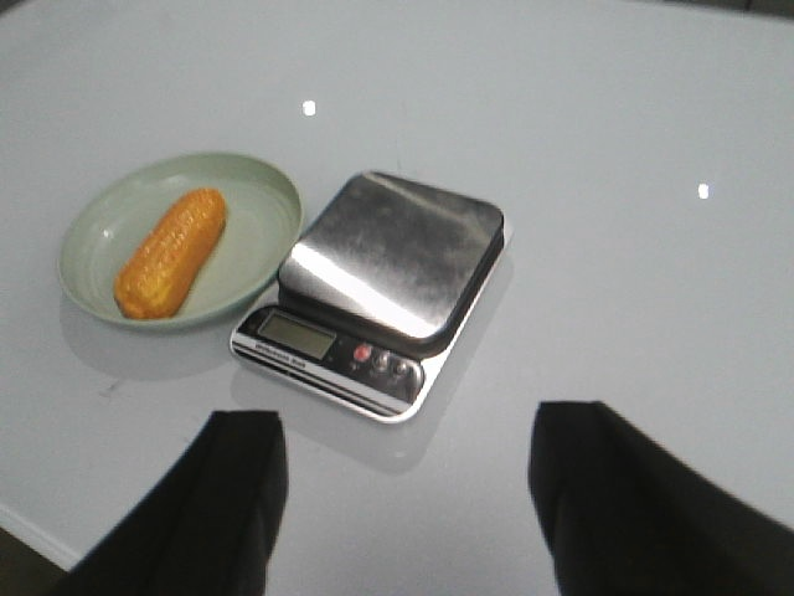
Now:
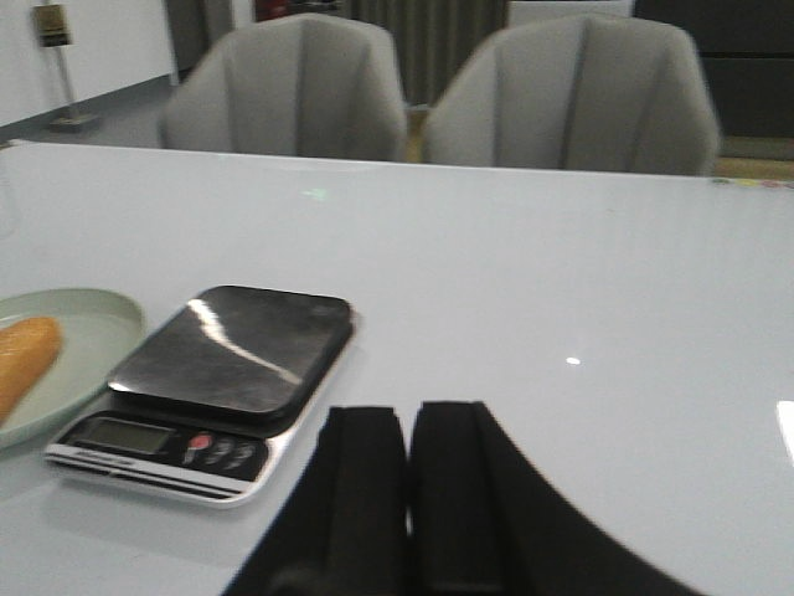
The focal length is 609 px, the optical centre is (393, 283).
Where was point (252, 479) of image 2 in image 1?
[409, 401]
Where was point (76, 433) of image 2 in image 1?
[253, 324]
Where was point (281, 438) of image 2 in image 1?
[433, 361]
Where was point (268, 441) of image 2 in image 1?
[422, 363]
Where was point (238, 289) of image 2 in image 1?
[386, 179]
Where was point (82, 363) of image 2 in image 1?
[246, 239]
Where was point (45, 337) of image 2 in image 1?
[213, 212]
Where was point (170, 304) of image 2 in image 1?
[319, 174]
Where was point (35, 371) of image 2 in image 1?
[207, 248]
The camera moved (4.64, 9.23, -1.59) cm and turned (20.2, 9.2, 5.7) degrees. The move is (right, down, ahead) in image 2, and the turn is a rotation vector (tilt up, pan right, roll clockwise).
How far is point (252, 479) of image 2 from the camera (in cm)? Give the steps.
Match in image 1: (409, 401)
Lens distortion: small
Without the rotation = (409, 401) rotated by (-20.2, -9.2, -5.7) degrees = (330, 656)
Disparity in y = 656 − 479 = 177 px
Pixels from centre = 656 − 283 = 373 px
Depth = (focal length × move down − pixels from centre × move ahead) / disparity = (609 × 9.23 − 373 × (-1.59)) / 177 = (5621.07 − (-593.07)) / 177 = 6214.14 / 177 = 35.1 cm
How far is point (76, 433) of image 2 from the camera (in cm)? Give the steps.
Match in image 1: (253, 324)
Lens distortion: small
Without the rotation = (253, 324) rotated by (-20.2, -9.2, -5.7) degrees = (142, 586)
Disparity in y = 586 − 433 = 153 px
Pixels from centre = 586 − 283 = 303 px
Depth = (focal length × move down − pixels from centre × move ahead) / disparity = (609 × 9.23 − 303 × (-1.59)) / 153 = (5621.07 − (-481.77)) / 153 = 6102.84 / 153 = 39.9 cm
